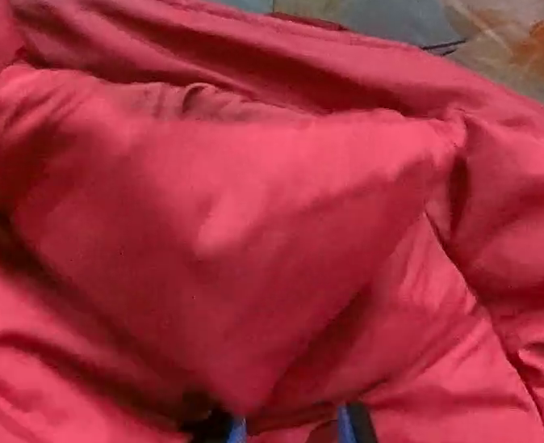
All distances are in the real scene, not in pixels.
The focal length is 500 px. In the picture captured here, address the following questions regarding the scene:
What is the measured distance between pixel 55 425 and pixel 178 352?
1.19 inches

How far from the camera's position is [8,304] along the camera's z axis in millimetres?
94

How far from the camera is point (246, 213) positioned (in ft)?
0.287

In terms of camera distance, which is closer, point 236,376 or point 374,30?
point 236,376

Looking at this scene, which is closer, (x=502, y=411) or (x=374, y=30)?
(x=502, y=411)

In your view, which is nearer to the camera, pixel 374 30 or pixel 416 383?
pixel 416 383

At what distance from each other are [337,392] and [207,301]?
1.66 inches

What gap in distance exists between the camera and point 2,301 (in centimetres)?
9.4

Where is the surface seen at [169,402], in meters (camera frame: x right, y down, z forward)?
(-0.022, 0.037, 0.098)

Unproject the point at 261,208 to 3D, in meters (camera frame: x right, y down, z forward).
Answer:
(-0.002, -0.002, 0.088)

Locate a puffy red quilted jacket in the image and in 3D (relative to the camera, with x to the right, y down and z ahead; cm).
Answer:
(150, 213), at (-2.2, -0.2, 8.8)

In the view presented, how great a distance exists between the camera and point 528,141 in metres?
0.110

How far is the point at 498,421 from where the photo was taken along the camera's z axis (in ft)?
0.341

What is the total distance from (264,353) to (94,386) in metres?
0.037

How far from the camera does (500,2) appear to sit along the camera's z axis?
0.145m

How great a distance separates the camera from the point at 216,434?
94 millimetres

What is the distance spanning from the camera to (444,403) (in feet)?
0.350

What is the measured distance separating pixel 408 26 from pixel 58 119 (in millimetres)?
119
